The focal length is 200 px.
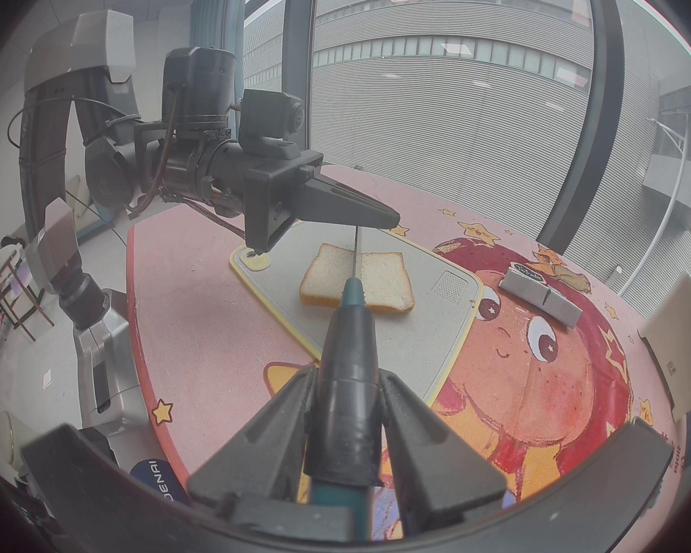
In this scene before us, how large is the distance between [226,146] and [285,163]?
5.6 centimetres

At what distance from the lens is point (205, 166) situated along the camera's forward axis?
0.12 meters

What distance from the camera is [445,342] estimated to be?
6.34 inches

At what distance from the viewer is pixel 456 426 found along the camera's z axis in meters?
0.11

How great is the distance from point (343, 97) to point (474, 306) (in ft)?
4.07

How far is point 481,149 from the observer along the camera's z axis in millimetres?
620

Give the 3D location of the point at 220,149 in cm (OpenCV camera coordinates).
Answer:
(-9.1, -9.1, 11.7)

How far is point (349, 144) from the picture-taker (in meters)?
1.03

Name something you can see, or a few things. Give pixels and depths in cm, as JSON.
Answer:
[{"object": "bread", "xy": [380, 280], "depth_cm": 19.5}, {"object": "knife", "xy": [354, 298], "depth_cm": 10.2}]

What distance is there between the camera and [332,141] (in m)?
1.09

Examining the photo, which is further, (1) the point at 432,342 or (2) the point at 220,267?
(2) the point at 220,267

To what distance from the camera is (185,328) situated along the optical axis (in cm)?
15.6

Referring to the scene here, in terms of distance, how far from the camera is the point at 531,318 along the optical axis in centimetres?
18.6

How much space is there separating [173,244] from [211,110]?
0.23 metres

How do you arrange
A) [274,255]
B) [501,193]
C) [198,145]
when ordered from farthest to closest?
[501,193], [274,255], [198,145]

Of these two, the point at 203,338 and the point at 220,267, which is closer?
the point at 203,338

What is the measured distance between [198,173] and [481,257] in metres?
0.35

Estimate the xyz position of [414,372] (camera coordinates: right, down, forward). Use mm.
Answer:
(51, 73, 142)
